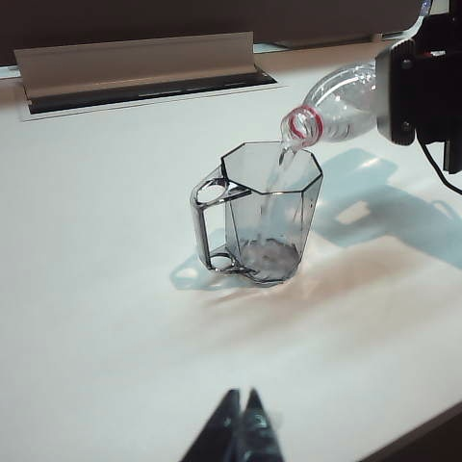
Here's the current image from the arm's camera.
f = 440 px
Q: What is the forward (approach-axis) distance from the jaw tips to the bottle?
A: 31.1 cm.
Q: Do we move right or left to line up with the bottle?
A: Right.
